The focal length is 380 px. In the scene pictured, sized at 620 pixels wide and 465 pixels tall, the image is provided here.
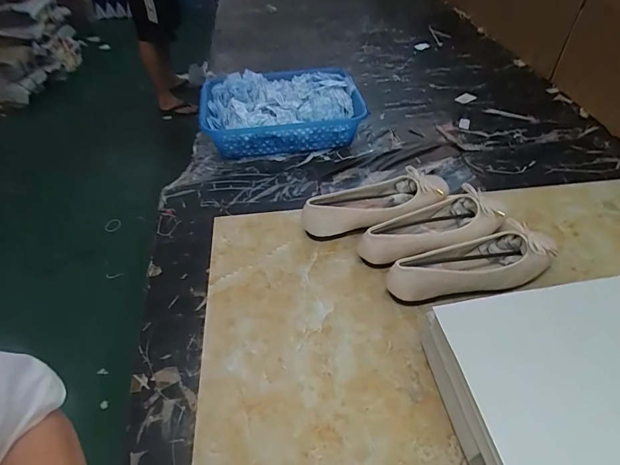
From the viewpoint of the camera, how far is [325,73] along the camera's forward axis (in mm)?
844

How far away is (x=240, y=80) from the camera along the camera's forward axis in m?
0.866

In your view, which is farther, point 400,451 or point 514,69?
point 514,69

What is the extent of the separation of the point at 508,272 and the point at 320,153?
0.443 metres

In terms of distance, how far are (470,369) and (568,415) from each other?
102 millimetres

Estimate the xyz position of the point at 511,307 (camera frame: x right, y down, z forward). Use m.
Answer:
(0.210, 0.078, 0.399)

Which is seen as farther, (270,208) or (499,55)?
(499,55)

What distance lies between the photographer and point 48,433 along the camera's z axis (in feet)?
1.023

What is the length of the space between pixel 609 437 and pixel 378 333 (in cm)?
24.6

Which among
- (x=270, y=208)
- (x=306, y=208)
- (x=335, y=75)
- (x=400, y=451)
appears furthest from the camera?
(x=335, y=75)

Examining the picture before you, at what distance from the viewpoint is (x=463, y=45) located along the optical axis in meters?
1.129

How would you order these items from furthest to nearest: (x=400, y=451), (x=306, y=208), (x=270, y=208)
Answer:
(x=270, y=208), (x=306, y=208), (x=400, y=451)

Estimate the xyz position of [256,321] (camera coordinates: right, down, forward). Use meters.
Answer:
(-0.070, 0.117, 0.502)

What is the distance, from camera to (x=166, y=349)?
48.7 centimetres

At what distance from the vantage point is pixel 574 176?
681 millimetres

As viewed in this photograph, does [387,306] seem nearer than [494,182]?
Yes

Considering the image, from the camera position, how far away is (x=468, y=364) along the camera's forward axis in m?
0.417

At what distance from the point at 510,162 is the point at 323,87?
1.318ft

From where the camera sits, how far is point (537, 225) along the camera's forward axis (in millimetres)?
590

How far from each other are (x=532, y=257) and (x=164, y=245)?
53.9 centimetres

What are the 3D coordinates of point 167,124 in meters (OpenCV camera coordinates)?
(-0.960, -0.727, 2.577)

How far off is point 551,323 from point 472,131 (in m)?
0.533

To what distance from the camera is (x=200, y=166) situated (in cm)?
78.0
